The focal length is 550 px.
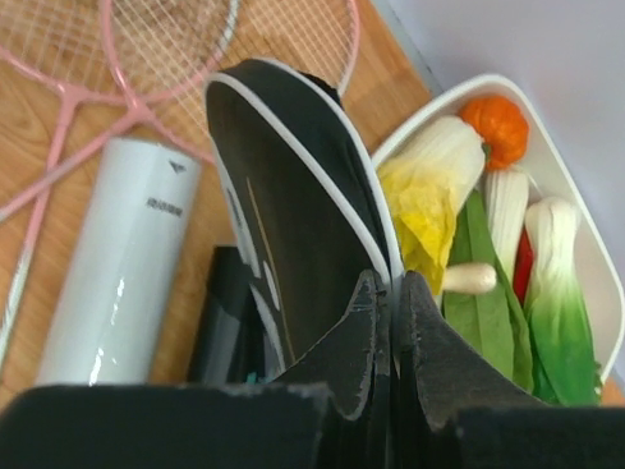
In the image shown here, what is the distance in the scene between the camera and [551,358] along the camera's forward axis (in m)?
0.510

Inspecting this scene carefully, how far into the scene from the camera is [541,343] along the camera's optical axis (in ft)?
1.695

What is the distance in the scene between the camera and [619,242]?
0.587 meters

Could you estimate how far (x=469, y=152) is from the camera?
0.510 meters

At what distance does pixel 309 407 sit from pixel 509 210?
577mm

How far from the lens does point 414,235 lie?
0.432 meters

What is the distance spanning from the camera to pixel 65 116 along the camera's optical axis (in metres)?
0.414

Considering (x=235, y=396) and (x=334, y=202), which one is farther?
(x=334, y=202)

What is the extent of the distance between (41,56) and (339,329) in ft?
1.283

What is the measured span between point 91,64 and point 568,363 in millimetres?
486

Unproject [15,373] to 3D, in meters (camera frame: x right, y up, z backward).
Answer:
(-0.189, -0.090, -0.392)

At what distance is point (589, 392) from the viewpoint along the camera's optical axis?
517 millimetres

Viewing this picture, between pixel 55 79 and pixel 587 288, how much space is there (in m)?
0.559

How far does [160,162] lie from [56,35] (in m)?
0.130

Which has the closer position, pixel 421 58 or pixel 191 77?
pixel 191 77

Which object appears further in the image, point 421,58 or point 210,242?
point 421,58

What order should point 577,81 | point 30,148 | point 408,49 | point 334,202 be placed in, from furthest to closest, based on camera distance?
point 408,49 → point 577,81 → point 30,148 → point 334,202

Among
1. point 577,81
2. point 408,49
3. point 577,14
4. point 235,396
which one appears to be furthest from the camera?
point 408,49

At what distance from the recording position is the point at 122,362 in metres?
0.369

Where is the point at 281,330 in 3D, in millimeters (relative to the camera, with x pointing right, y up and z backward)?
(-10, -35, -206)

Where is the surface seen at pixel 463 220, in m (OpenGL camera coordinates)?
(0.154, 0.014, -0.548)

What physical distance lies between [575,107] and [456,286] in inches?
8.58

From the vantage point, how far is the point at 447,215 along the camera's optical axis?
452 mm
